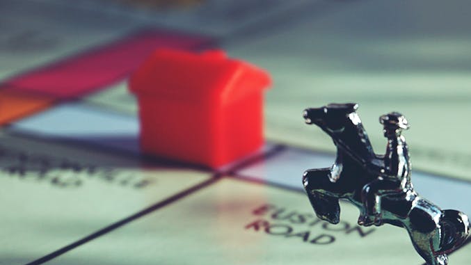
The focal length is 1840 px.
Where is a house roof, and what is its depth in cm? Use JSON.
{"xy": [196, 76], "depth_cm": 28.0}
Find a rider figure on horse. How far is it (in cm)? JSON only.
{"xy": [389, 172], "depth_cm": 22.2}
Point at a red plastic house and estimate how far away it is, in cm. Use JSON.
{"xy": [199, 106], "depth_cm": 27.9}
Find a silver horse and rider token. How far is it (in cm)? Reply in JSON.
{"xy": [395, 208], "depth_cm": 22.3}
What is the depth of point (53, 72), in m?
0.325
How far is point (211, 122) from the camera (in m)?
0.279
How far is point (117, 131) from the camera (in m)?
0.298
